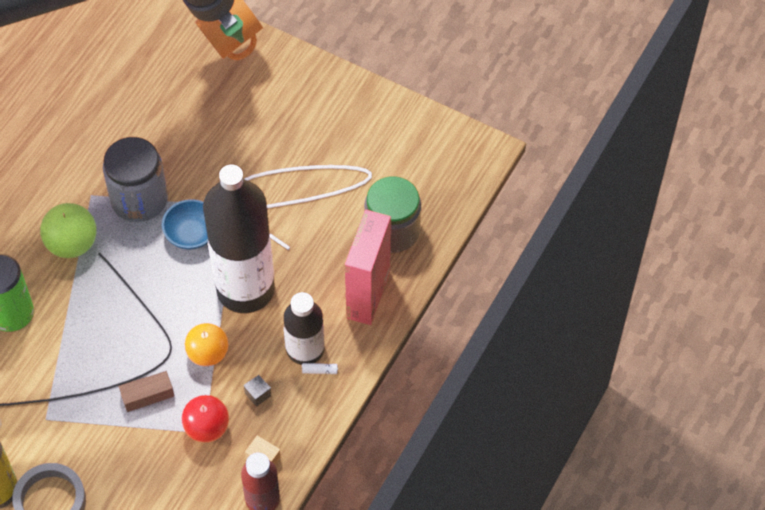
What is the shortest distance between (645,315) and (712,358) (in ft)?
0.487

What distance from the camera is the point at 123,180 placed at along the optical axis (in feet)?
8.579

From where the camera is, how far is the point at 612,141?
2114mm

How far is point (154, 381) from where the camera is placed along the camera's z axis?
2546mm

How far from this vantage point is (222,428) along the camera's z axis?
2.498m

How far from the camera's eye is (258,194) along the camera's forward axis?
2442mm

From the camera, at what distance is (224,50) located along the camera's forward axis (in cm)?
276.2

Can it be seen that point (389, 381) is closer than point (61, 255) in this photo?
No

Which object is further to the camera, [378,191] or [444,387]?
[378,191]

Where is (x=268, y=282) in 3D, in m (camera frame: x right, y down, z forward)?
(-0.165, 0.040, 2.598)

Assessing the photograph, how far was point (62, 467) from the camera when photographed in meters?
2.485

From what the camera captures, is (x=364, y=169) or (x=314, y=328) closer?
(x=314, y=328)

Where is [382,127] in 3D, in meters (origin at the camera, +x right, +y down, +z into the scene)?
(-0.001, -0.201, 2.802)

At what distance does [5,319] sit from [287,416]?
17.01 inches

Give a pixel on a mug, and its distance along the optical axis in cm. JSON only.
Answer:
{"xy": [229, 42], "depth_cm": 275.8}

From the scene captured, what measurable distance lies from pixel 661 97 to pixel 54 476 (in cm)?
98.6

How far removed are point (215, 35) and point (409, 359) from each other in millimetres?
854

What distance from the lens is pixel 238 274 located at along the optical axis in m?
2.532
